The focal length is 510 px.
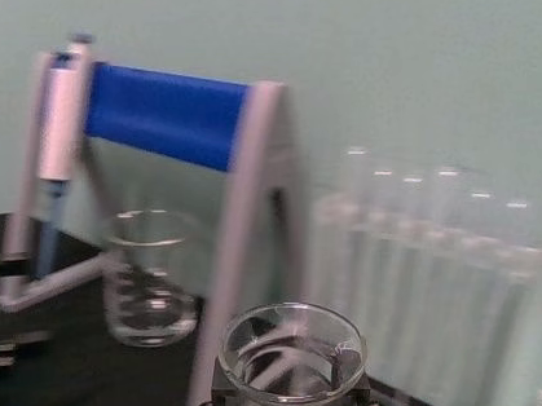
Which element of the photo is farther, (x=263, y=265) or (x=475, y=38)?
(x=263, y=265)

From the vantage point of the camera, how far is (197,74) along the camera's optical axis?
52.5cm

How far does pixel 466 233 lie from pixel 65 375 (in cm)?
36.3

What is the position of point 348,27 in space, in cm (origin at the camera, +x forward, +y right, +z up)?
(41.5, 6.3, 14.2)

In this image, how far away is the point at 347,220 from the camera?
38.8 cm

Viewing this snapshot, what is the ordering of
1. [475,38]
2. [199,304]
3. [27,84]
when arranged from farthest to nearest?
[27,84]
[199,304]
[475,38]

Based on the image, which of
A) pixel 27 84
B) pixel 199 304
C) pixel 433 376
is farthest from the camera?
pixel 27 84

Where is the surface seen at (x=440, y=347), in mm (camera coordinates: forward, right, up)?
(436, 145, -124)

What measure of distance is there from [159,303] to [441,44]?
0.345 metres

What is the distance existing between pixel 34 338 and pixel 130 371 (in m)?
0.148

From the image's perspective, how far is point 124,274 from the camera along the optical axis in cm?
48.5

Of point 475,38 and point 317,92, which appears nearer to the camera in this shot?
point 475,38

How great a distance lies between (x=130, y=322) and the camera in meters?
0.497

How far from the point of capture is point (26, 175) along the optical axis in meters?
0.516

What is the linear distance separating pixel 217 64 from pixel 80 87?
13.2 centimetres

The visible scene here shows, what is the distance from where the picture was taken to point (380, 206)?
0.383 m

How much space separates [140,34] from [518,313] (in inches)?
18.15

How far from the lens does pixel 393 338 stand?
1.511 feet

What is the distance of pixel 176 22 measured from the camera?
0.524m

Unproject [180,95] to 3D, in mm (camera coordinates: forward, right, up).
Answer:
(416, -74, 88)

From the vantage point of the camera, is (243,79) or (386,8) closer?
(386,8)

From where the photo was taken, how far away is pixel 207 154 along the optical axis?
400mm

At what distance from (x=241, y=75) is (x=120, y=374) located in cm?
30.2
